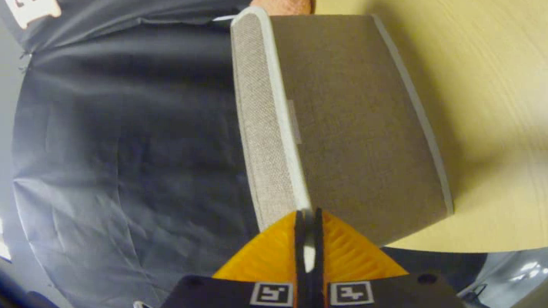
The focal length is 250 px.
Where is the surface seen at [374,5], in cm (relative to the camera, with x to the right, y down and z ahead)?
(12.1, -20.9, 24.3)

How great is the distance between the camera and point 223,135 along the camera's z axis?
0.722m

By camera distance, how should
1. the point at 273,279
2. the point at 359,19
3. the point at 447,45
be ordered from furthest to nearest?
the point at 359,19
the point at 447,45
the point at 273,279

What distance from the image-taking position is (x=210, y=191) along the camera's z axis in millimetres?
672

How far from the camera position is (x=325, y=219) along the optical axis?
0.135 meters

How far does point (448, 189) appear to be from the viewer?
201 millimetres

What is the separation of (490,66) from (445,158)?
116mm

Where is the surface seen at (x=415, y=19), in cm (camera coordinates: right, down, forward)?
(14.0, -15.2, 19.0)

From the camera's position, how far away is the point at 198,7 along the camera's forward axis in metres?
0.726

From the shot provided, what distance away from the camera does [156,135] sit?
27.63 inches

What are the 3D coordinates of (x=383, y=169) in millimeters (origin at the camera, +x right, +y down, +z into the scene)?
(85, 16, 186)

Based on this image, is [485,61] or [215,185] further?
[215,185]

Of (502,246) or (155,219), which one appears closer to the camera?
(502,246)

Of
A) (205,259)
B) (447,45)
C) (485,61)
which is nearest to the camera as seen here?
(485,61)

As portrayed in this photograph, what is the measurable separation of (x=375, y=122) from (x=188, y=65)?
75.8cm

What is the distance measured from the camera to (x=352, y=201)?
173 mm

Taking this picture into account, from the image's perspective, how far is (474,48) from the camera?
13.7 cm

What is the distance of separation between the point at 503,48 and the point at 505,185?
0.128 meters

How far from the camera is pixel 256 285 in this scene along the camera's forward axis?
78 mm

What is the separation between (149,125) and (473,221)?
0.796m

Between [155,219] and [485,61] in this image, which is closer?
[485,61]

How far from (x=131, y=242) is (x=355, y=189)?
699 mm

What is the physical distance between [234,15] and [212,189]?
693 millimetres
